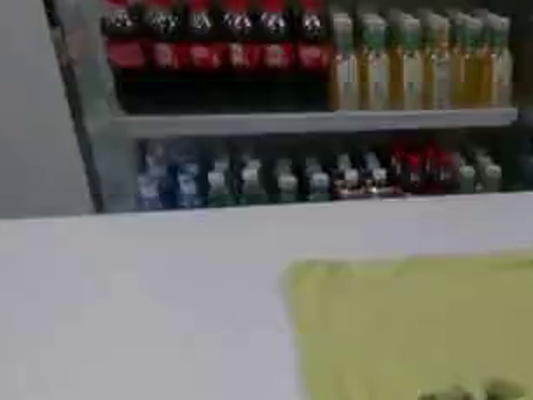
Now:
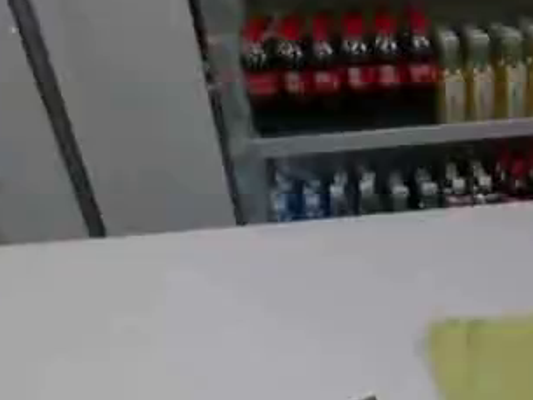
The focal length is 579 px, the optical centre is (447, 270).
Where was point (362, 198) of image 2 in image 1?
[245, 187]
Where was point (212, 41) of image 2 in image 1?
[66, 0]
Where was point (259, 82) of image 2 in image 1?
[124, 52]
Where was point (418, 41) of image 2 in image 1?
[309, 20]
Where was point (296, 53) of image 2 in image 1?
[168, 22]
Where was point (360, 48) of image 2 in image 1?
[244, 23]
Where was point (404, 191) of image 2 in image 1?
[292, 181]
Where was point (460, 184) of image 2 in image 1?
[353, 176]
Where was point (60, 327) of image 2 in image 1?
out of view
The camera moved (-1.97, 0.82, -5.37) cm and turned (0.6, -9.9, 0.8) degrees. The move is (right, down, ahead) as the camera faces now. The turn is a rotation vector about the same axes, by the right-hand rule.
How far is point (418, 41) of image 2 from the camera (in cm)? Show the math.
Match in image 1: (309, 20)
Lens distortion: small
With the camera's turn undone = (309, 20) rotated by (-0.6, 9.9, -0.8) degrees = (409, 35)
Shift in x = 409 - 418 = -9 px, too small to triangulate
Depth ≈ 129.9 cm
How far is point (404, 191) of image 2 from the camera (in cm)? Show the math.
Match in image 1: (292, 181)
Lens distortion: small
With the camera's turn undone = (292, 181) rotated by (-0.6, 9.9, -0.8) degrees = (394, 191)
Shift in x = 394 - 404 = -10 px
Pixels from centre = 394 - 447 = -53 px
Depth = (focal length * move right - pixels from centre * move ahead) / shift = (579 * (-1.97) - (-53) * (-5.37)) / (-10) = (-1140.63 - 284.61) / (-10) = -1425.24 / (-10) = 142.5 cm
